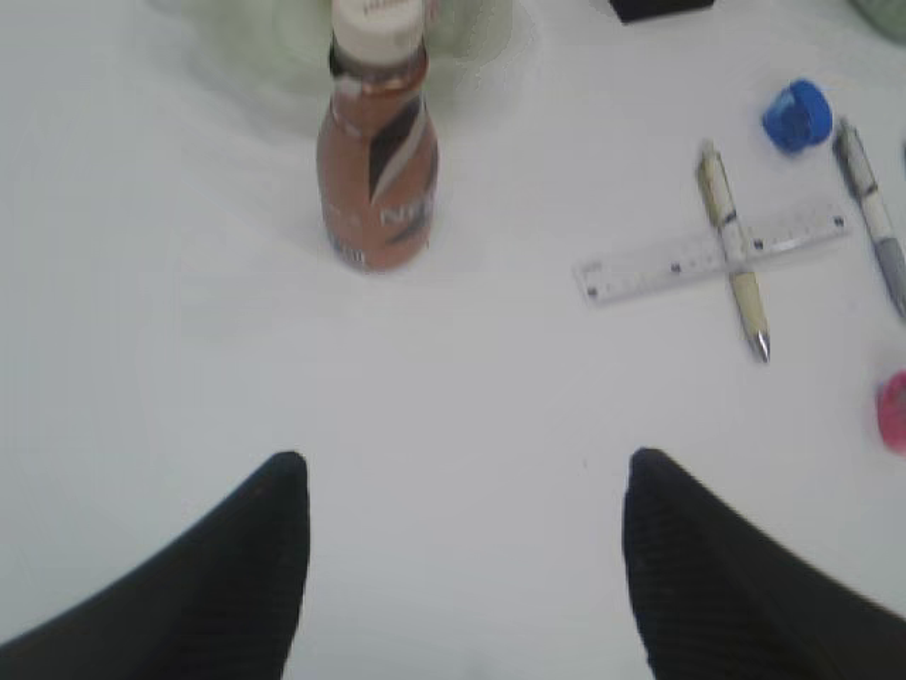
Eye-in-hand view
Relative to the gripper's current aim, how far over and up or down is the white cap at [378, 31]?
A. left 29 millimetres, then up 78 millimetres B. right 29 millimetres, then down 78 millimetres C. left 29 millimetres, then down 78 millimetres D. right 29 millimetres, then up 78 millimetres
A.
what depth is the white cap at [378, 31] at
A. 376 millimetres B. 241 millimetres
B.
